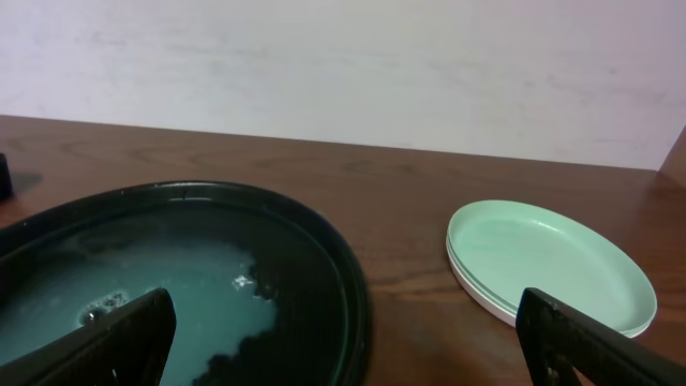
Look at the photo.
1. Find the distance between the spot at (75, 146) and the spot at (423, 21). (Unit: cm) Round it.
56 centimetres
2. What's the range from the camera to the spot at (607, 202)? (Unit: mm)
498 millimetres
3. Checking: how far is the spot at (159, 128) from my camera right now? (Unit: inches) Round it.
24 inches
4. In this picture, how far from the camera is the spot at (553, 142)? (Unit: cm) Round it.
59 centimetres
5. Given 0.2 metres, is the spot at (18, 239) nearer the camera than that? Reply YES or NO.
NO
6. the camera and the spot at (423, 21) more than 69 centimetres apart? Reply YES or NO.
NO
